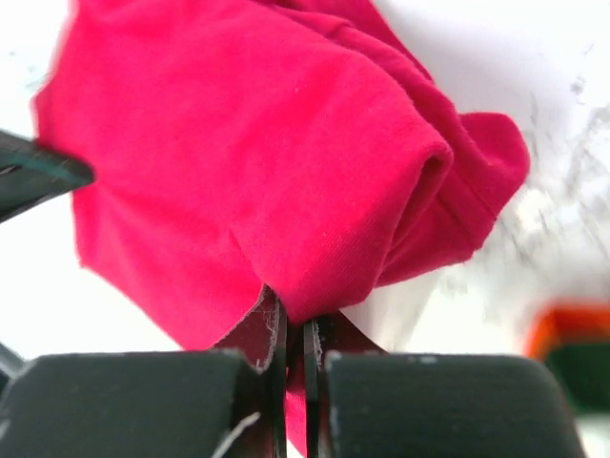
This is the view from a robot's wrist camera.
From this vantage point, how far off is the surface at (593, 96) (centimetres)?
About 12.9 centimetres from the camera.
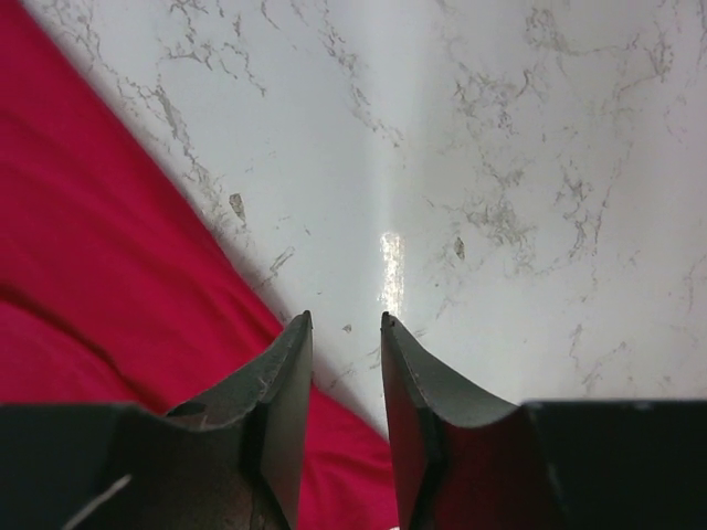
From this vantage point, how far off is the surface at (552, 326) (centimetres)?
About 26.2 centimetres from the camera.
